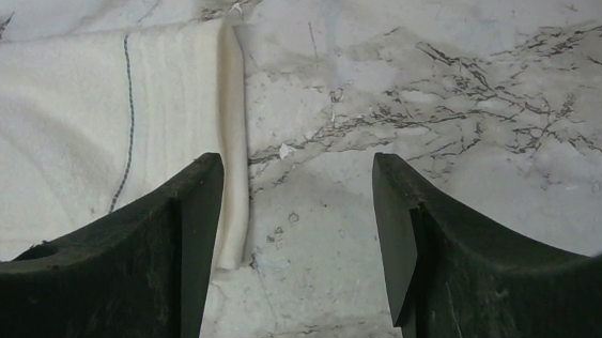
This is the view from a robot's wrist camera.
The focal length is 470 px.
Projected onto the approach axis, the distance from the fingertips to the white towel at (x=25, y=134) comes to 11.4 centimeters.
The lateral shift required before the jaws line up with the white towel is 20.1 centimeters to the left.
